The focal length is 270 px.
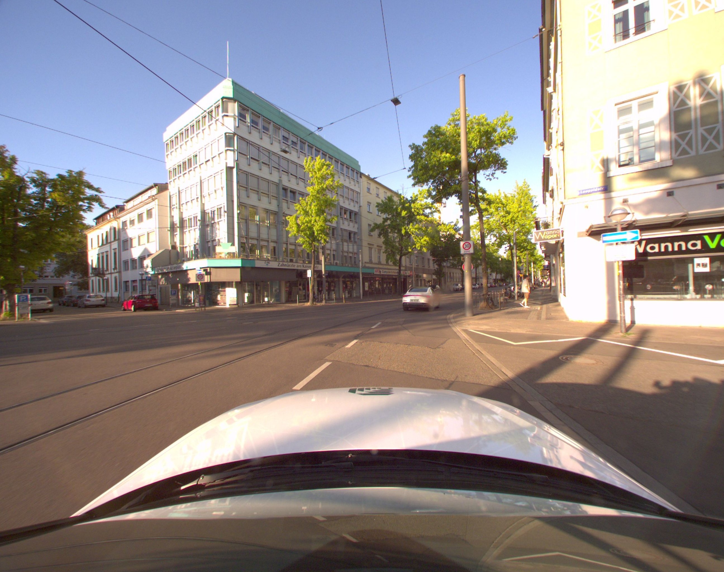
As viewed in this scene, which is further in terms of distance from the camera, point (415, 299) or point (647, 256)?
point (415, 299)

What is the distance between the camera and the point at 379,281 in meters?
50.9

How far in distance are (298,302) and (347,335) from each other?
20296 mm

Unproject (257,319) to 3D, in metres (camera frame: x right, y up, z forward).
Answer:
(-5.62, -1.77, 13.91)

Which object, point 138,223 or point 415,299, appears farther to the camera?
point 138,223

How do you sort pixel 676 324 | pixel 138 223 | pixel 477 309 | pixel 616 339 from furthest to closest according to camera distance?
pixel 138 223 → pixel 477 309 → pixel 676 324 → pixel 616 339

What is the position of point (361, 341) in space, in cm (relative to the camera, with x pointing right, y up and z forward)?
(-17, -158, 760)

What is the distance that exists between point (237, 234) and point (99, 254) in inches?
1557

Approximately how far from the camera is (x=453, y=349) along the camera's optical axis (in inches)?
258

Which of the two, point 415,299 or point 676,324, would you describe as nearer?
point 676,324

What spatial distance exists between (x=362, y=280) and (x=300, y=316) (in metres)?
25.5

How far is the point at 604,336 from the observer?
774 cm

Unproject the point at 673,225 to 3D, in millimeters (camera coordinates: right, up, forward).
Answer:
(9854, 1857, 8706)

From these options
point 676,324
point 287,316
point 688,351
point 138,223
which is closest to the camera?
point 688,351

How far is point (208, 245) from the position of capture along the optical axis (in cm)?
2640

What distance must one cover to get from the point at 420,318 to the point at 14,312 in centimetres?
2765

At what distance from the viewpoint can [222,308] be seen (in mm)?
22439

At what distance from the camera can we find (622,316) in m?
9.48

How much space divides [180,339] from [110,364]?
8.62 ft

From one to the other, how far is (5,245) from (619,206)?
33.6 meters

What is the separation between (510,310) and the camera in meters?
14.4

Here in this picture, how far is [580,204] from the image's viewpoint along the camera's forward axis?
1009cm

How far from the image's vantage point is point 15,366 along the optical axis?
553cm
